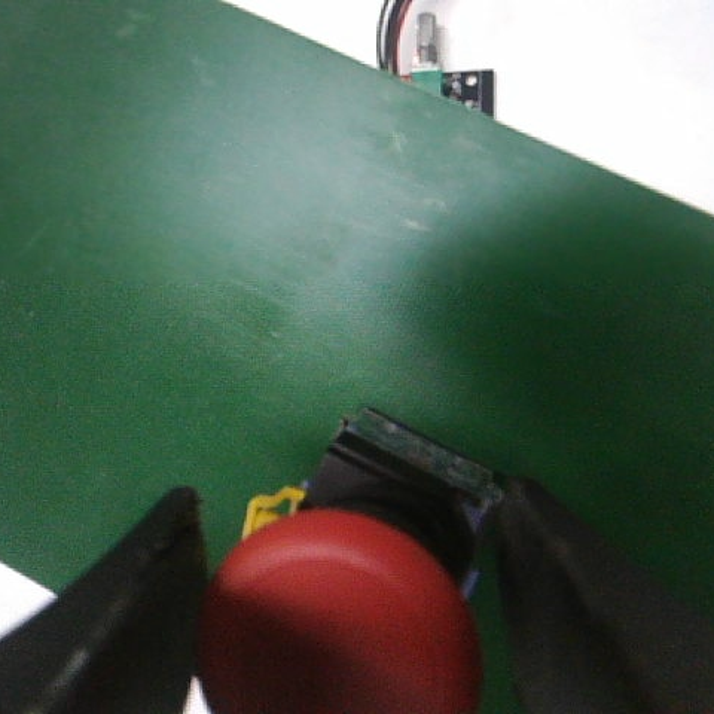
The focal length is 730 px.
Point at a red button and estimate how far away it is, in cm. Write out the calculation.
Pixel: (330, 616)
Endpoints: (203, 611), (469, 611)
Size in pixels = 469 - 203 = 266 px
Actual size: about 3.3 cm
Distance = focal length * actual size / size in pixels = 730 * 3.3 / 266 = 9.1 cm
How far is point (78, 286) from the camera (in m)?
0.18
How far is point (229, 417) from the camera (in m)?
0.17
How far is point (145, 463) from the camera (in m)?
0.18
